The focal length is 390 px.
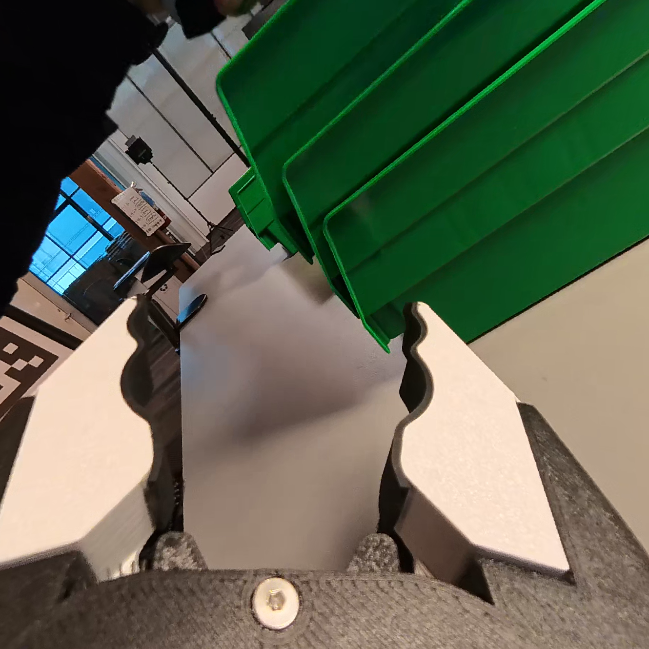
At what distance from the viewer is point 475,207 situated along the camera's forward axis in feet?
0.524

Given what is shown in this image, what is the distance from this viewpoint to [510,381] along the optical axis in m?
0.182

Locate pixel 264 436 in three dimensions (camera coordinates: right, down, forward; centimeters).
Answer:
(-4.2, 7.8, 26.3)

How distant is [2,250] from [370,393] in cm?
25.8

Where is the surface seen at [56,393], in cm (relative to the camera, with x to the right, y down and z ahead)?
(-6.0, 1.6, 8.0)

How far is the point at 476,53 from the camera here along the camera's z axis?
134mm

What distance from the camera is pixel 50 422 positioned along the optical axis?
2.88 inches

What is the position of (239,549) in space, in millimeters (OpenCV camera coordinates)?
(-47, 122, 204)

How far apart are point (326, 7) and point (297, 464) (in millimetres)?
206

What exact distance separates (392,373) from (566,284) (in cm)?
9.3

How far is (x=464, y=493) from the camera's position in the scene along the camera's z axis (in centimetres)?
7.2

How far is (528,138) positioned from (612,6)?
1.51 inches

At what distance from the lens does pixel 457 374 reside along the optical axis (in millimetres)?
101

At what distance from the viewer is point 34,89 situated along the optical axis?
0.609ft

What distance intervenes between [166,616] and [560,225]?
189mm

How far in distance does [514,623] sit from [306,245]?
0.144 meters

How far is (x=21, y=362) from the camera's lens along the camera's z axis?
668mm

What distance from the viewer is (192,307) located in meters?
0.622
